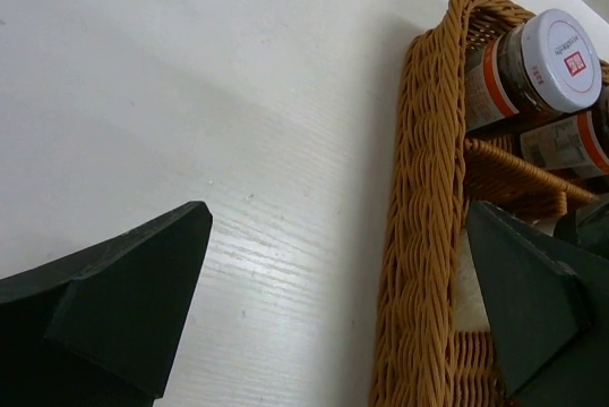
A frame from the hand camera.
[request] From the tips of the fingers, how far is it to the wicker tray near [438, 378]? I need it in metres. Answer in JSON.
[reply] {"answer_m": 0.104}
